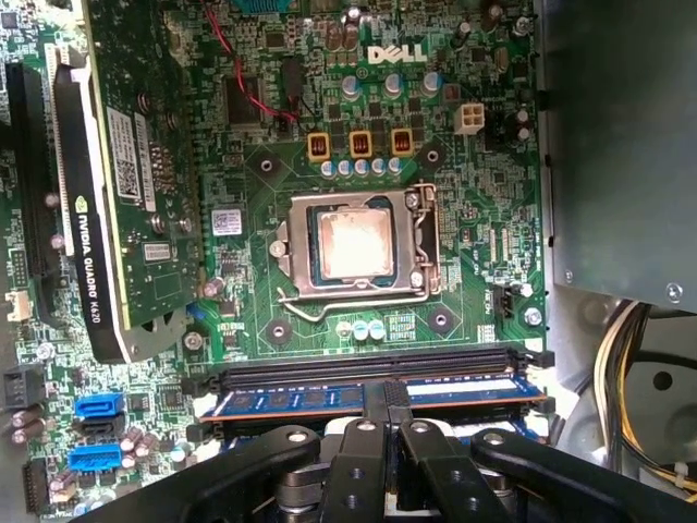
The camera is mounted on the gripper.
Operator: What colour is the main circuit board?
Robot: The main circuit board is green.
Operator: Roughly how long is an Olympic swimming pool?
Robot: 50 metres
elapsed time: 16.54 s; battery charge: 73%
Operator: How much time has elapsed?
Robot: The elapsed time is 16.54 s.
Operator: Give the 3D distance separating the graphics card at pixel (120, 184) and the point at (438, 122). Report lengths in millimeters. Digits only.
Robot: 134
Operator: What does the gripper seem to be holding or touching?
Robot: The gripper's tips are at a blue memory stick near the bottom of the board, though it's hard to tell whether they are gripping it.
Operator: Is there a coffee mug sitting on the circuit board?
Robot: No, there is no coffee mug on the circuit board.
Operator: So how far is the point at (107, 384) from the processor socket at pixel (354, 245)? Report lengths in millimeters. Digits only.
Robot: 130
